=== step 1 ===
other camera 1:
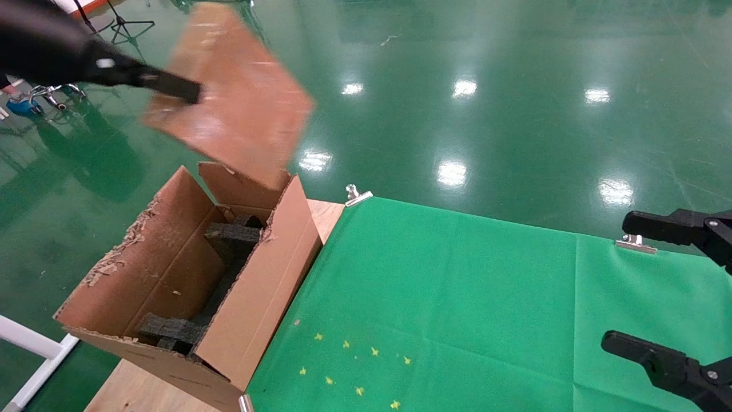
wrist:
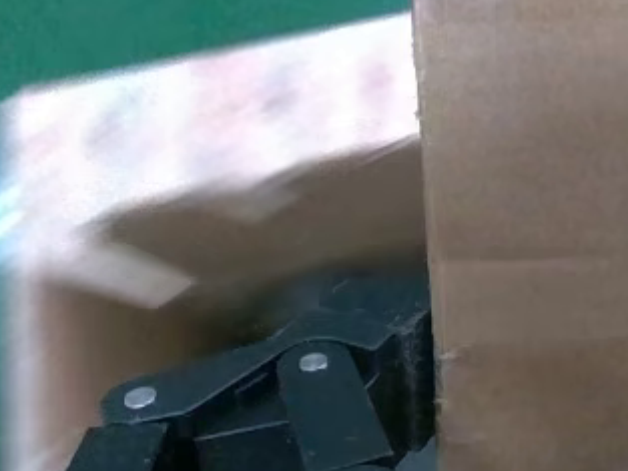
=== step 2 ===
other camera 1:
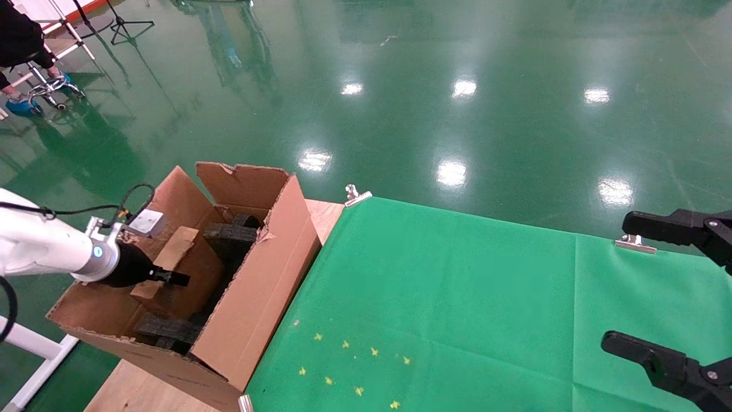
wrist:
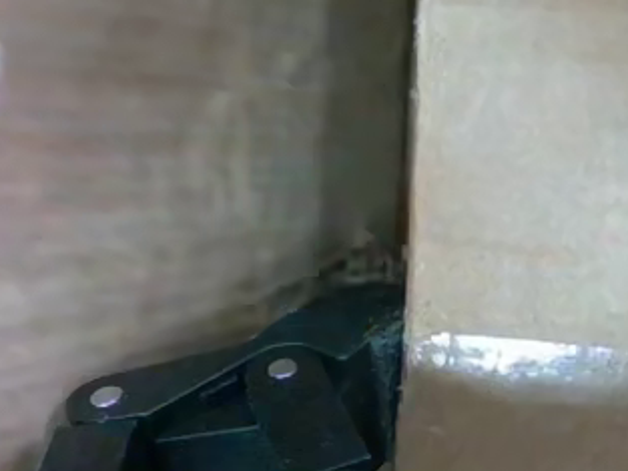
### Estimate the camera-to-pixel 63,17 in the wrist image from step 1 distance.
73.0 cm

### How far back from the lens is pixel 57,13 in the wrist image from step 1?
73.2 cm

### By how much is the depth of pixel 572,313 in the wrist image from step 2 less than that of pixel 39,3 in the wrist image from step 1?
61.1 cm

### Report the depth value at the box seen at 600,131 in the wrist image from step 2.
12.2 cm

